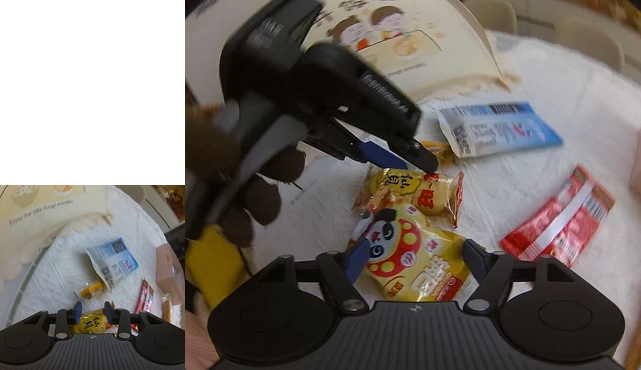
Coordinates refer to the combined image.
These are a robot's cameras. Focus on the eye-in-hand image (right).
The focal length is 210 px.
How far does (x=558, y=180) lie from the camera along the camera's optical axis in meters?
0.20

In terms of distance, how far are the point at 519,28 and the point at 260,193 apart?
5.135 feet

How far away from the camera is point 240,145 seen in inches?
3.19

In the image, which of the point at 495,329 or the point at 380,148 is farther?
the point at 380,148

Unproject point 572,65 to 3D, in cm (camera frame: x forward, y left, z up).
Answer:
(34.8, -39.2, 32.1)

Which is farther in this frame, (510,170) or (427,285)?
(510,170)

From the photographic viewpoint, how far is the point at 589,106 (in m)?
0.26

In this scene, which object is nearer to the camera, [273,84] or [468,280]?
[273,84]

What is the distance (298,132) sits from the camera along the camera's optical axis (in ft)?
0.37

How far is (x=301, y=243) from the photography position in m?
0.21

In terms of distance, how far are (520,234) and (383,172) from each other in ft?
0.46

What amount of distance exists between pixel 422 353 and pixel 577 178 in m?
0.24

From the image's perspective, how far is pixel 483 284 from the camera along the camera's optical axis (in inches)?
2.69

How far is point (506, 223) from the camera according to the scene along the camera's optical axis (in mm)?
184

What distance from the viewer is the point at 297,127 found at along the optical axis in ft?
0.36

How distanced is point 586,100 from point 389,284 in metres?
0.42

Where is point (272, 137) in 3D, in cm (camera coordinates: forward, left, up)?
(9.8, 8.2, 3.2)

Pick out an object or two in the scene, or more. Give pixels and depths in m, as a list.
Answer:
- panda snack bag (413, 256): 0.129 m
